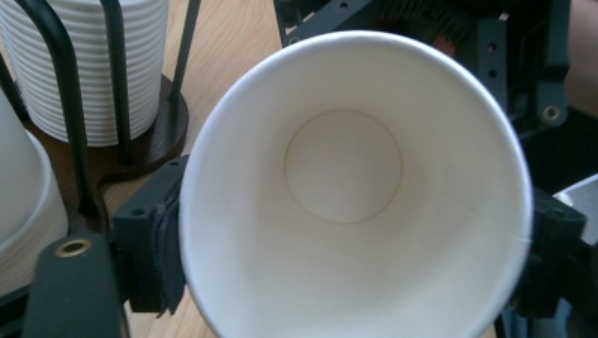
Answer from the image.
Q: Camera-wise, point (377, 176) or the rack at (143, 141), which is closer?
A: point (377, 176)
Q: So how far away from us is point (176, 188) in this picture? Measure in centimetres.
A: 6.7 cm
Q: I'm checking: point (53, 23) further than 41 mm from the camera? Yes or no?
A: yes
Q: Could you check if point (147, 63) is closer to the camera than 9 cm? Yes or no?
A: no
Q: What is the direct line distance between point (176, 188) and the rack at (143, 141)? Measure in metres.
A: 0.167 m
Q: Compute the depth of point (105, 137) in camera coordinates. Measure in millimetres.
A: 192 mm
